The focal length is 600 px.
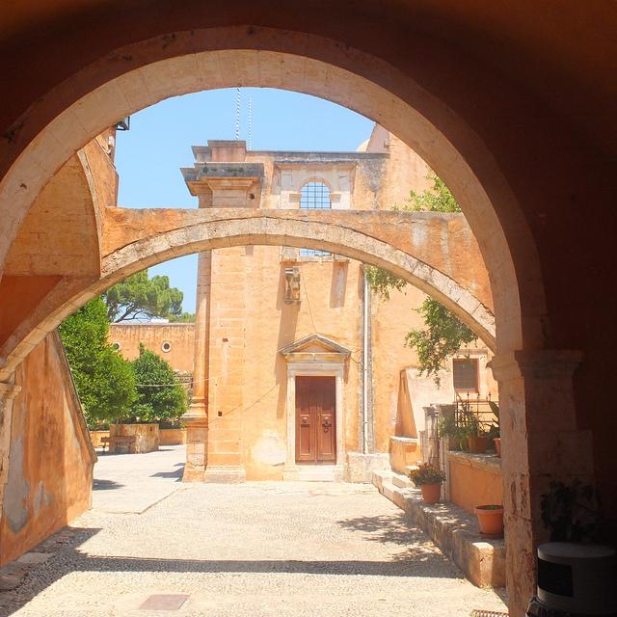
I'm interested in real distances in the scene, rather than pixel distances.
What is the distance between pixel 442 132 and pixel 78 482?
8528mm

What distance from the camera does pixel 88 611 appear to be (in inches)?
215

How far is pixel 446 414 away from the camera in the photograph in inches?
409

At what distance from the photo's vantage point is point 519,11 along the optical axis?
3242mm

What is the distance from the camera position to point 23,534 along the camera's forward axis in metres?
7.35

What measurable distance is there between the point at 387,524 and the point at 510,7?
26.3 ft

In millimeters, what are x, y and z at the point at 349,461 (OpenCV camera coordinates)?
(1017, 3794, 14914)

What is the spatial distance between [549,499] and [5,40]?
159 inches

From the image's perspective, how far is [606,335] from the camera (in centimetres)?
352

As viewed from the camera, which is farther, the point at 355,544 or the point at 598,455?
the point at 355,544

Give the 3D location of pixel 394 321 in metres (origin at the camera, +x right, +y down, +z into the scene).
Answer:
(2.25, 0.34, 15.70)

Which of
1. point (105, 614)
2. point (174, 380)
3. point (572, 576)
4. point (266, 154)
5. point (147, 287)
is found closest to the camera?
point (572, 576)

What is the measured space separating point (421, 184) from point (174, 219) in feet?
33.5

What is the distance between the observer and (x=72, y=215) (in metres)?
6.95

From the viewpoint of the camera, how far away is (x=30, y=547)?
7.57 m

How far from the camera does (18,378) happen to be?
7.16 m

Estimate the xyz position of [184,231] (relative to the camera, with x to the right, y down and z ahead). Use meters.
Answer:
(-1.59, -0.98, 7.70)

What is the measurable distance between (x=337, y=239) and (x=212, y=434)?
27.1ft

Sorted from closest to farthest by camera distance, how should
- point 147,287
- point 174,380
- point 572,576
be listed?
point 572,576 → point 174,380 → point 147,287

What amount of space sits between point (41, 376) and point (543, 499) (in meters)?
6.81

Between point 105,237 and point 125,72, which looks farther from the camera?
point 105,237

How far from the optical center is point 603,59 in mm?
3273

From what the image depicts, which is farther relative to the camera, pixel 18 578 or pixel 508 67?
pixel 18 578
